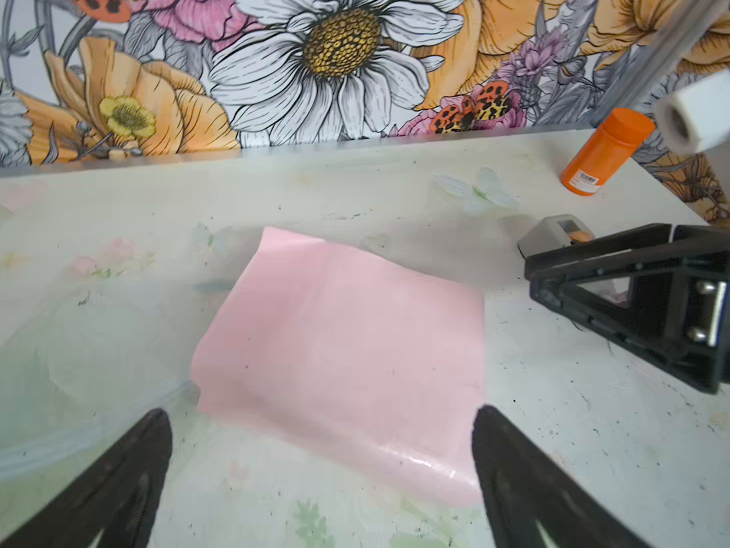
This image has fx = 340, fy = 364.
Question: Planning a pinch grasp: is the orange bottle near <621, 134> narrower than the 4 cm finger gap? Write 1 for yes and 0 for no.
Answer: 0

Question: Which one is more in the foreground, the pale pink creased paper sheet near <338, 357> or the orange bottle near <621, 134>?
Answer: The pale pink creased paper sheet.

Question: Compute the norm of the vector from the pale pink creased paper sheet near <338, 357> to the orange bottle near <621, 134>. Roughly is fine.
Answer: 47 cm.

